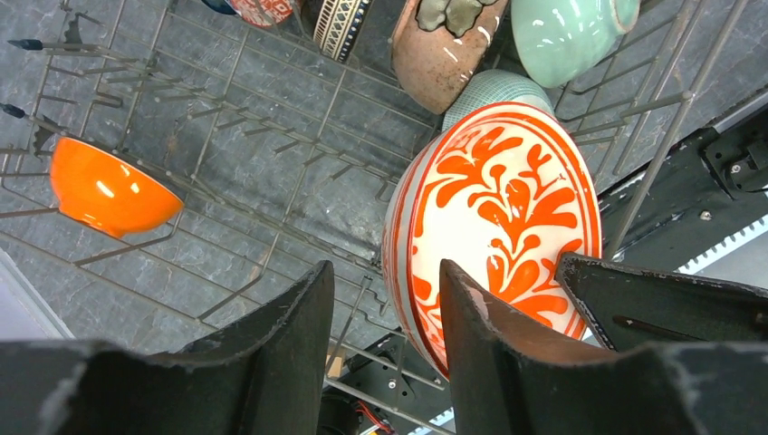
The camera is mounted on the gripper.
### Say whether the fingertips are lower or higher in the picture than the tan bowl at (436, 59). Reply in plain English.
The fingertips are lower in the picture.

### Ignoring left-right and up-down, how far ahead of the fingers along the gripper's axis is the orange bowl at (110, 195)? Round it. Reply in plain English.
0.15 metres or so.

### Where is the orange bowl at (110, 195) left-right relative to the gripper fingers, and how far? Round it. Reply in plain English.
0.24 metres to the left, more or less.

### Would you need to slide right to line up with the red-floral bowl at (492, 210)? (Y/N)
Y

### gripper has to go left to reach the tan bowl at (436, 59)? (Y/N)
N

